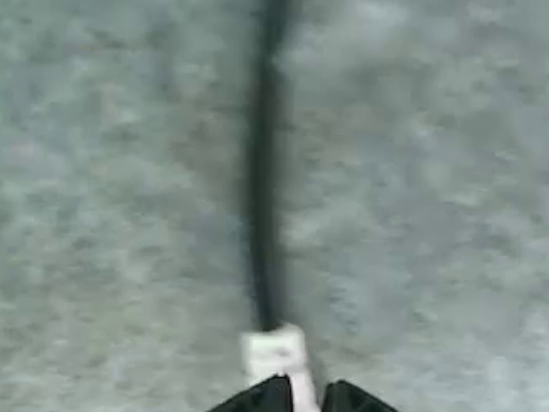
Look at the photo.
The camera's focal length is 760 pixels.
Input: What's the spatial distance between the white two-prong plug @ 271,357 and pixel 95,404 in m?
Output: 0.032 metres
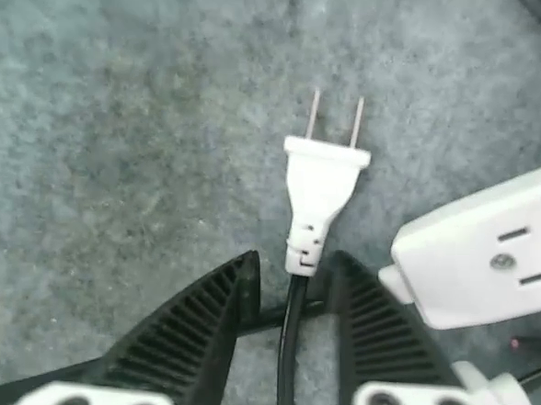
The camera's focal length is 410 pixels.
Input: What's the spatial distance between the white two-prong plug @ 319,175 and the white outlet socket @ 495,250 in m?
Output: 0.048 metres
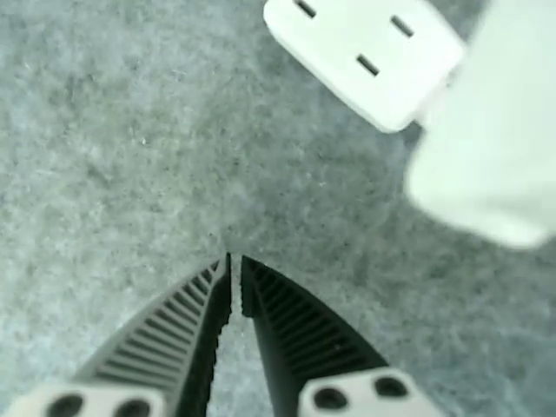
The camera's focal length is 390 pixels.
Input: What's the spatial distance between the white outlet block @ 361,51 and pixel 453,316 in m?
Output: 0.082 metres
